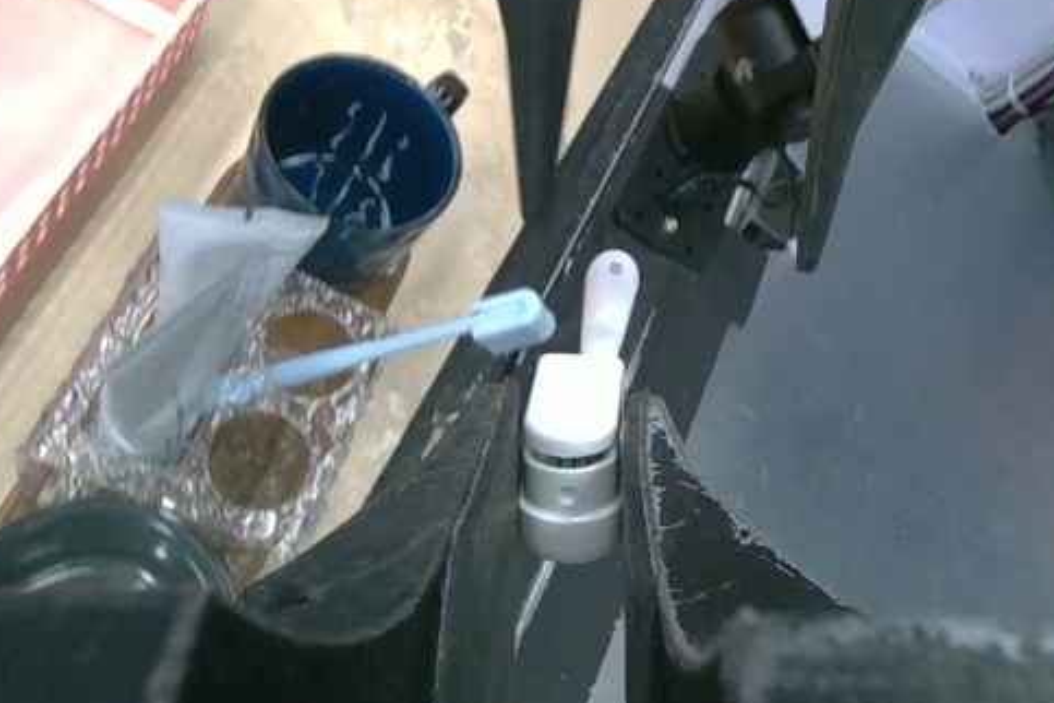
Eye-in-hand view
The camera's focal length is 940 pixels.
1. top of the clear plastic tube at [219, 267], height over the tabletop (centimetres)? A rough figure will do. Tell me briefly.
It reaches 20 cm.
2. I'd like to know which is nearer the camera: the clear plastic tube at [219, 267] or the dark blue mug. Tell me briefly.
Should be the clear plastic tube.
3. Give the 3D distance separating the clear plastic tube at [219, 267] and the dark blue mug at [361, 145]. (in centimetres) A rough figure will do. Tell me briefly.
Estimated: 17 cm.
